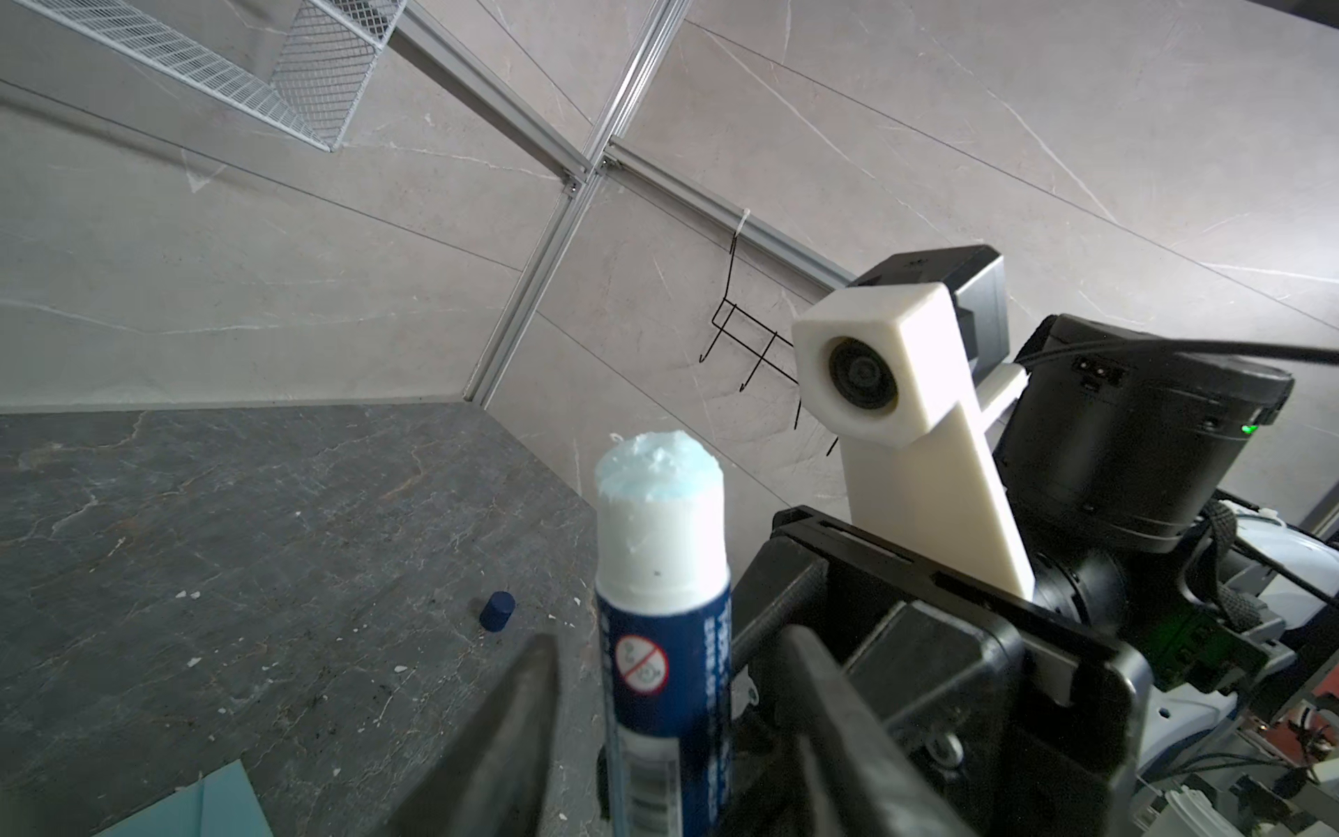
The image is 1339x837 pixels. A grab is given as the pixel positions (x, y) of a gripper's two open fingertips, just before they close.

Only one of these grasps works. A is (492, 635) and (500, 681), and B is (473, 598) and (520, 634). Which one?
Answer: B

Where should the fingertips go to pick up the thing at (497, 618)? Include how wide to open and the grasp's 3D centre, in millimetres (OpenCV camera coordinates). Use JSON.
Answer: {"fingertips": [[474, 606], [515, 629]], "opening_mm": 44, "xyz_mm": [-168, 200, 451]}

